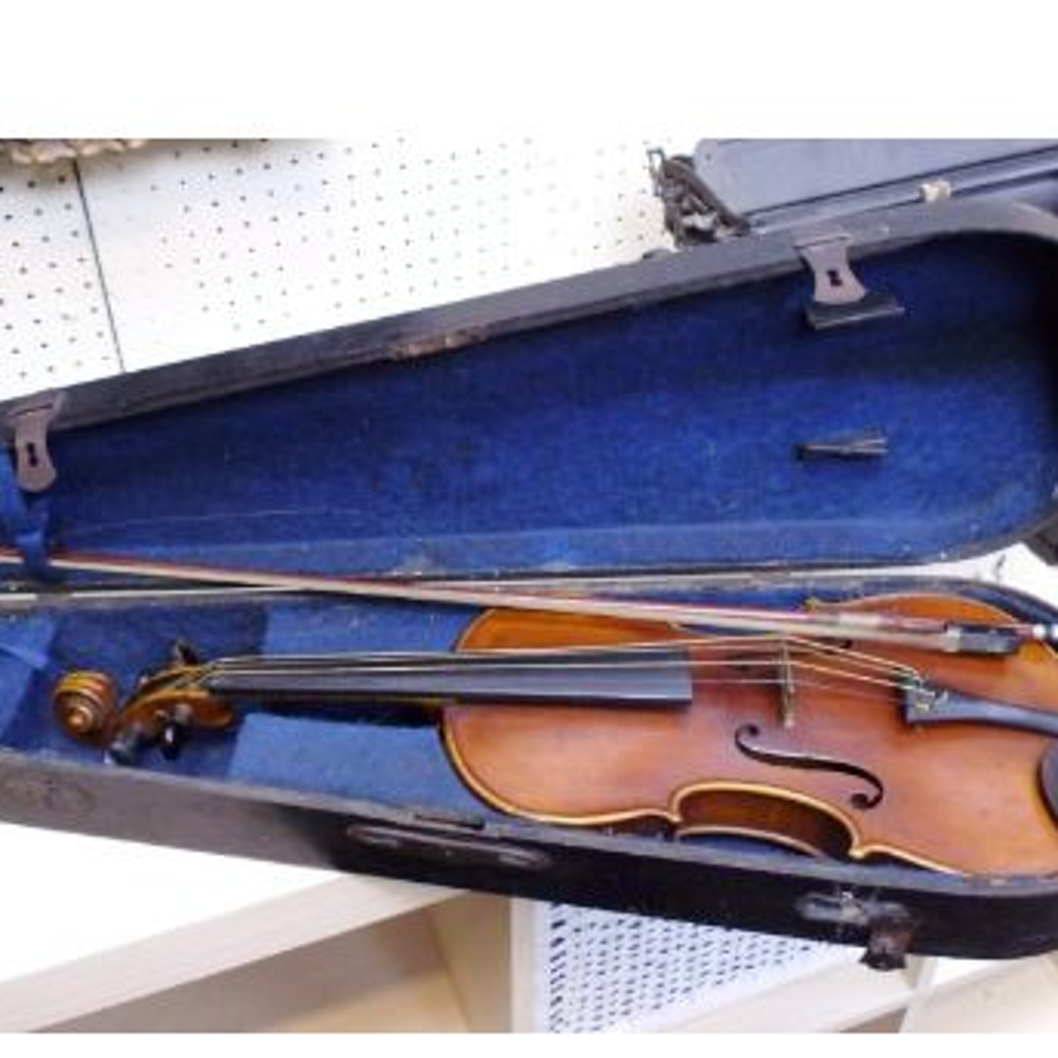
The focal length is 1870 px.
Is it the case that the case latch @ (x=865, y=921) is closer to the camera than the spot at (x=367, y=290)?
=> Yep
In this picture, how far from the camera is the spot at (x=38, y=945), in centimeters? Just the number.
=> 95.8
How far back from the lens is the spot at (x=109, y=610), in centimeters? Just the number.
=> 108.3
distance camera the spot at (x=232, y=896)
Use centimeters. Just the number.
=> 98.3
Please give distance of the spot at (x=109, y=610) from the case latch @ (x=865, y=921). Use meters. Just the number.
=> 0.457
